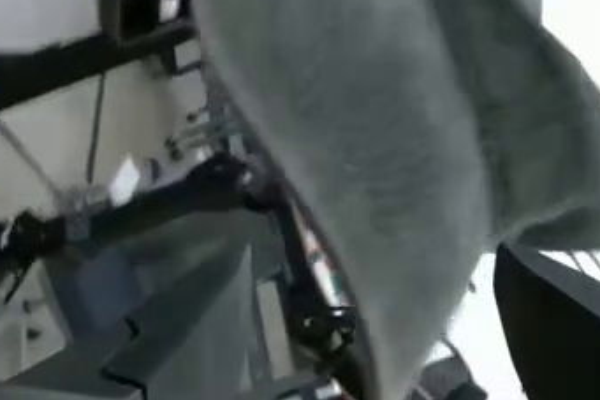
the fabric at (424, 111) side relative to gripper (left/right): right
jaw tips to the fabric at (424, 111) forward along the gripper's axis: 0.068 m
